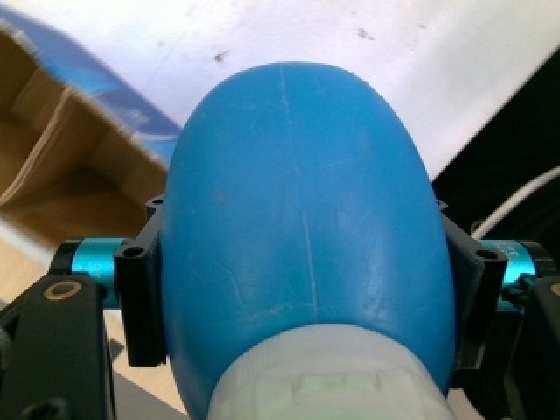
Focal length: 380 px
depth to the point at x=559, y=335 = 64 millimeters
depth to the point at x=553, y=154 = 521 millimeters
depth to the point at x=492, y=247 = 89 millimeters
depth to the point at x=97, y=125 = 316 millimeters
depth to the point at x=196, y=364 = 69 millimeters
depth to the point at x=259, y=277 = 68 millimeters
